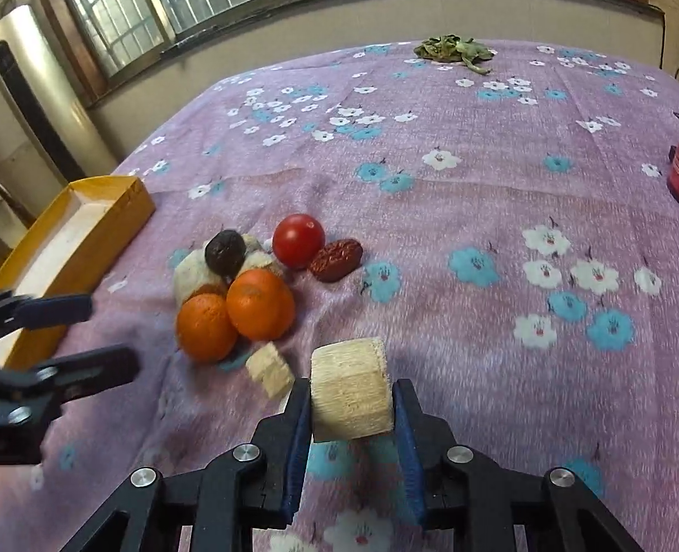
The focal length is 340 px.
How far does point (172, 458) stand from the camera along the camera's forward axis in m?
0.137

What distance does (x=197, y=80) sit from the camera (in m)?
1.284

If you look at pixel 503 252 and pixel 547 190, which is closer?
pixel 503 252

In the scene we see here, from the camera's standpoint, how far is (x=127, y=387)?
6.94 inches

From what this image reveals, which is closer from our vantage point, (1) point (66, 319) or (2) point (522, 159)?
(1) point (66, 319)

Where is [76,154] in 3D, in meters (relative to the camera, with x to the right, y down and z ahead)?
(-1.405, -0.677, 1.361)

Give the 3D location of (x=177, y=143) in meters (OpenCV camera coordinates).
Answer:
(-0.234, -0.194, 0.432)

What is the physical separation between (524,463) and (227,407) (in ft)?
0.436

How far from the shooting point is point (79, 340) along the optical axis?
221mm

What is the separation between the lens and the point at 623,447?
0.089m

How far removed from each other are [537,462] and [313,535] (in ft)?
0.300

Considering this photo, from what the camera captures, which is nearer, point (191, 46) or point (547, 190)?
point (547, 190)

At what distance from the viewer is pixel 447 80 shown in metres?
0.334

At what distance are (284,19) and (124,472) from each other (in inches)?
53.99

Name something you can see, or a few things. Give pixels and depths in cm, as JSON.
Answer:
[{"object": "dark plum", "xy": [226, 252], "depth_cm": 17.7}, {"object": "pale cylindrical fruit chunk", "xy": [351, 397], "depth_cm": 10.4}, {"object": "red tomato", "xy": [299, 240], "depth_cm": 17.8}, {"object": "red date", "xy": [336, 259], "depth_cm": 17.6}]

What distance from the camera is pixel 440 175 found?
218mm

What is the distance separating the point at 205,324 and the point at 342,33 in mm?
1234

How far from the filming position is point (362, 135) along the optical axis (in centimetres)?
28.5
